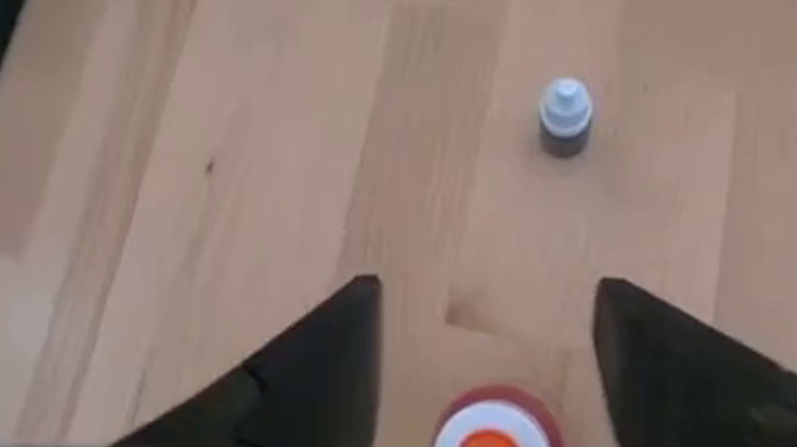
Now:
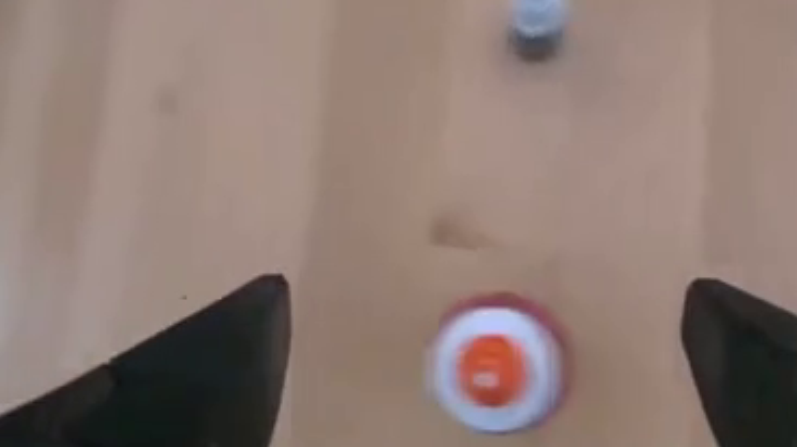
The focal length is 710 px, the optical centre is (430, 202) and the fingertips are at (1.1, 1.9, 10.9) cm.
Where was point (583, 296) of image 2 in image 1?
[584, 392]
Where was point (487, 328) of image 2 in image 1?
[487, 422]
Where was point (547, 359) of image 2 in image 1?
out of view
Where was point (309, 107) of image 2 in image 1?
[343, 180]
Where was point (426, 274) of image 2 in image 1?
[440, 354]
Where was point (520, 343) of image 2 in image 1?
[515, 440]
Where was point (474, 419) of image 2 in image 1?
out of view
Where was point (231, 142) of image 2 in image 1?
[265, 206]
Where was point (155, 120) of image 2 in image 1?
[195, 178]
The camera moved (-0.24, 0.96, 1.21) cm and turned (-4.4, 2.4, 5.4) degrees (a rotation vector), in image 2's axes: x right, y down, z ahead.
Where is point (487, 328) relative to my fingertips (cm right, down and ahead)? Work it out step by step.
Same point in image 1: (487, 422)
Lens distortion: small
With the camera's turn undone = (487, 422) rotated by (4.4, -2.4, -5.4) degrees = (474, 358)
Shift in y = 358 - 328 = 30 px
Pixels from centre = 358 - 202 = 156 px
Depth = (focal length × move down - pixels from centre × move ahead) / shift = (710 × 0.96 - 156 × 1.21) / 30 = (681.6 - 188.76) / 30 = 492.84 / 30 = 16.4 cm
Right of the camera = (x - centre x) × depth / focal length = (487 - 430) × 16.4 / 710 = 1.3 cm
Down from the camera = (y - centre y) × depth / focal length = (328 - 202) × 16.4 / 710 = 2.9 cm
From the fingertips = (right, down, depth) - fingertips = (1.3, 2.9, 16.4) - (1.1, 1.9, 10.9) = (0.2, 1.0, 5.5) cm
Between the fingers? no
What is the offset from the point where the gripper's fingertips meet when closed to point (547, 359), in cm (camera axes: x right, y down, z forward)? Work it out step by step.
Same point in image 1: out of view, so can't triangulate
Estimated depth ≈ 16.1 cm
Right of the camera = (x - centre x) × depth / focal length = (547 - 430) × 16.1 / 710 = 2.7 cm
Down from the camera = (y - centre y) × depth / focal length = (359 - 202) × 16.1 / 710 = 3.6 cm
From the fingertips = (right, down, depth) - fingertips = (2.7, 3.6, 16.1) - (1.1, 1.9, 10.9) = (1.6, 1.7, 5.2) cm
Between the fingers? no
